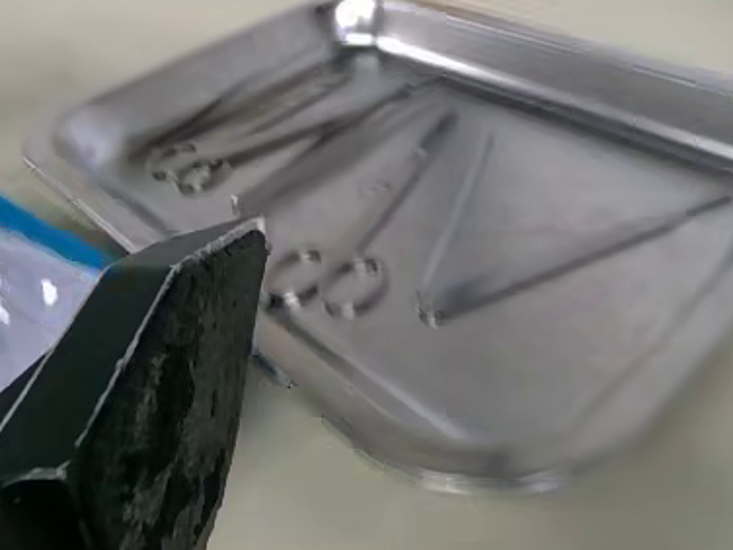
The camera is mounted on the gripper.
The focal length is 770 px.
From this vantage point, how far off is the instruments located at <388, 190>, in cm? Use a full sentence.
The distance from the camera to the instruments located at <388, 190> is 31.7 centimetres.
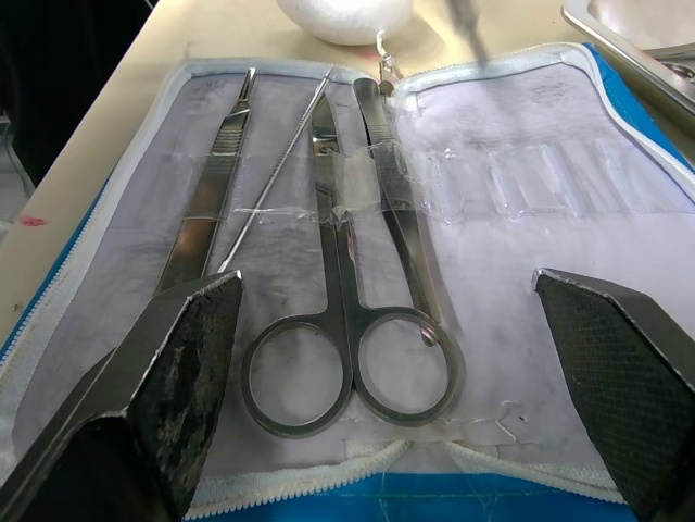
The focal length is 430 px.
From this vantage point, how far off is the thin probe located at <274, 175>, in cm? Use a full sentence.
The distance from the camera to the thin probe located at <274, 175> is 13.0 centimetres.
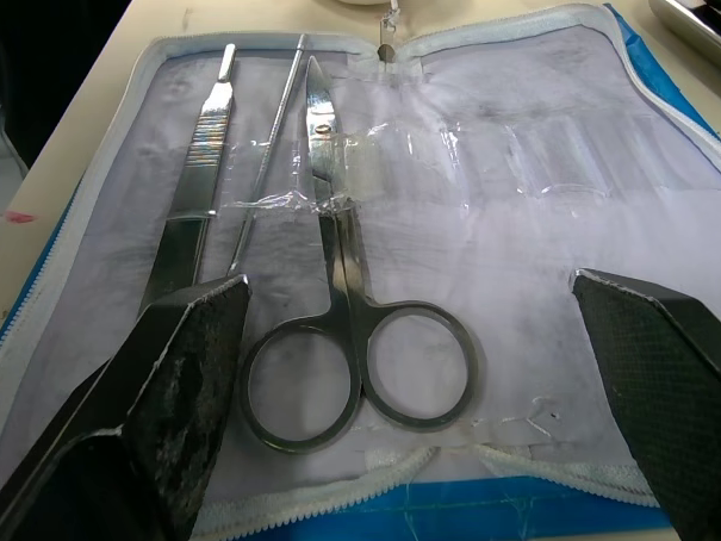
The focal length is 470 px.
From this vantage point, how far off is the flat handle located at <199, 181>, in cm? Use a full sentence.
The distance from the camera to the flat handle located at <199, 181> is 12.5 centimetres.
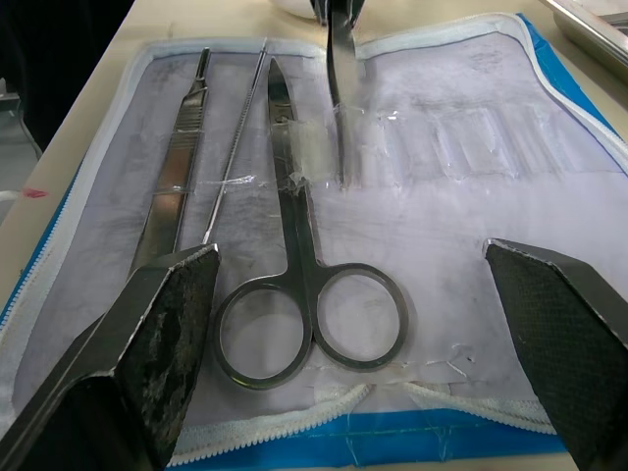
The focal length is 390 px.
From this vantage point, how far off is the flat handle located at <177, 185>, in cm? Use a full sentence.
The distance from the camera to the flat handle located at <177, 185> is 12.0 centimetres.
